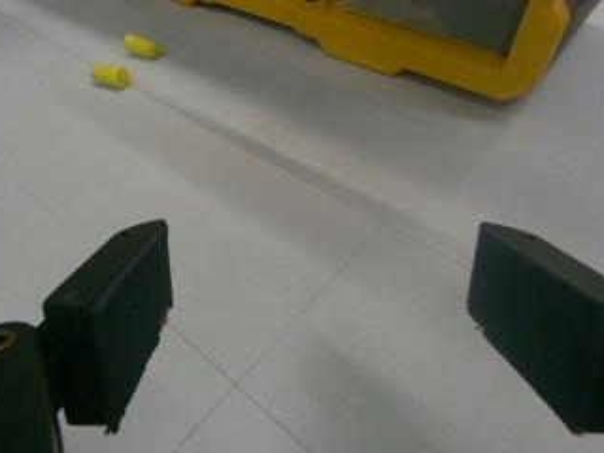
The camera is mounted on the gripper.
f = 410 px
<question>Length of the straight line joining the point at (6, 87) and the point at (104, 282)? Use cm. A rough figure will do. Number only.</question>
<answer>27</answer>
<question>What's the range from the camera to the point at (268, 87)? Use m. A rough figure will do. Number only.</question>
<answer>0.26</answer>
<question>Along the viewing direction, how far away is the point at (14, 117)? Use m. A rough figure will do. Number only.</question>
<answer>0.24</answer>
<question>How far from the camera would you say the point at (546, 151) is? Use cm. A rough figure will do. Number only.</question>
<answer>22</answer>
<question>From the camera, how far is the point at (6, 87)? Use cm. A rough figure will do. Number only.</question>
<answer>26</answer>
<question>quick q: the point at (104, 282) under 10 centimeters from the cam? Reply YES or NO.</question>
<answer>YES</answer>
